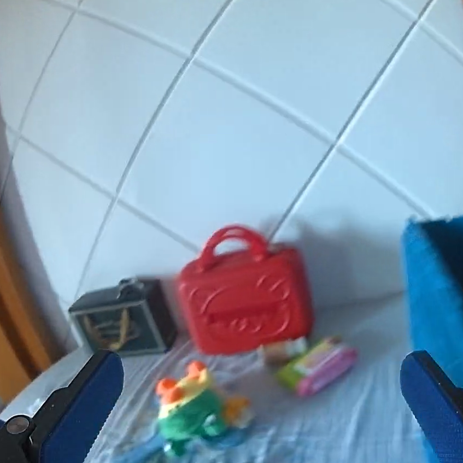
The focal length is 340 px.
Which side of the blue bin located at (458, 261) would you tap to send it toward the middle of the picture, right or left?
right
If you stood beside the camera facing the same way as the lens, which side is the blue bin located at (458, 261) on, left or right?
right
